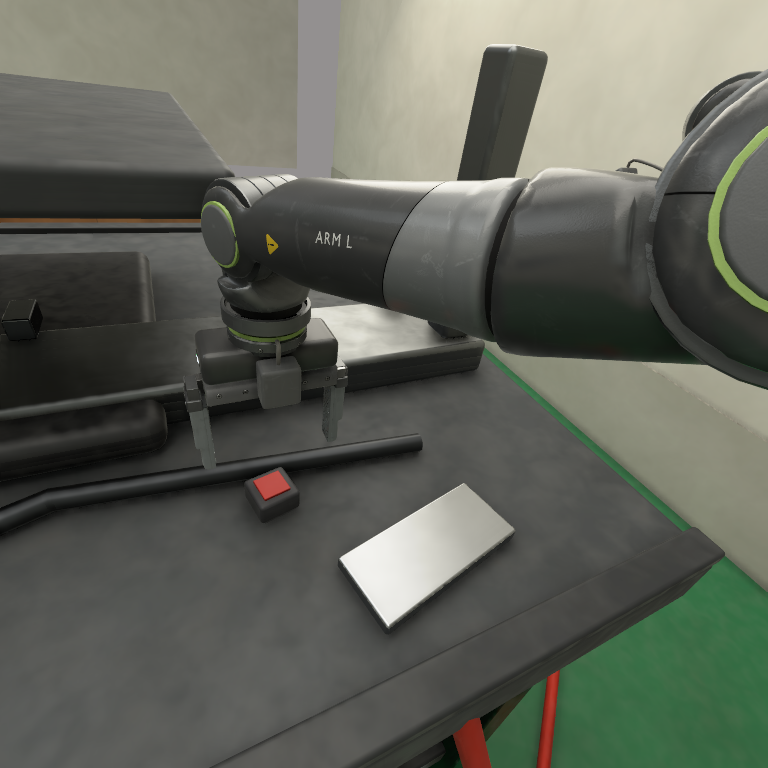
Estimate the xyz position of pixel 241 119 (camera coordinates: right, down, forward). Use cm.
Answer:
(-189.7, -352.0, 566.2)

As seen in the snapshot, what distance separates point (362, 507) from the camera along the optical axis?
0.477 m

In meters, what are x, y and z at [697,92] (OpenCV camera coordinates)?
(1.047, -0.974, 1.421)

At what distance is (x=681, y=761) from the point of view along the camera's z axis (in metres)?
1.039

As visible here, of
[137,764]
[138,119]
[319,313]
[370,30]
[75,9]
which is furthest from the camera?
[75,9]

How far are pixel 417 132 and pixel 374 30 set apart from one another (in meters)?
1.029

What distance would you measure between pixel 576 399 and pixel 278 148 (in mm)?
5793

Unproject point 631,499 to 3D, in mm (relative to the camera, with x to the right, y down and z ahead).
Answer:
(314, 147, 540)

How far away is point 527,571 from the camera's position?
0.439 metres

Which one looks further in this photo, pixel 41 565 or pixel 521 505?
pixel 521 505

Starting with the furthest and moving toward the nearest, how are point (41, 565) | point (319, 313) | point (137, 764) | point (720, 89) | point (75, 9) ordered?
point (75, 9) → point (319, 313) → point (41, 565) → point (720, 89) → point (137, 764)

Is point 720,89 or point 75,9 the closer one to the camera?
point 720,89

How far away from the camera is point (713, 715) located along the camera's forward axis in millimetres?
1130

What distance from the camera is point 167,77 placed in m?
5.106

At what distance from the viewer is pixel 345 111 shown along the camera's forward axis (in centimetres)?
386.6

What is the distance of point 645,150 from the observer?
1.597m

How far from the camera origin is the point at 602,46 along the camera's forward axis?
1681 millimetres

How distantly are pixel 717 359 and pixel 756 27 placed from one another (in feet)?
6.061

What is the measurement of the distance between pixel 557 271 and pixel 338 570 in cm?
36.1

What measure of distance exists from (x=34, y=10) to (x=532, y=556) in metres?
6.754

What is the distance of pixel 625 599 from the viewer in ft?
1.349

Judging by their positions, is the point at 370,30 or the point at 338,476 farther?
the point at 370,30

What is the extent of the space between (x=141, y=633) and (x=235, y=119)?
669.4cm
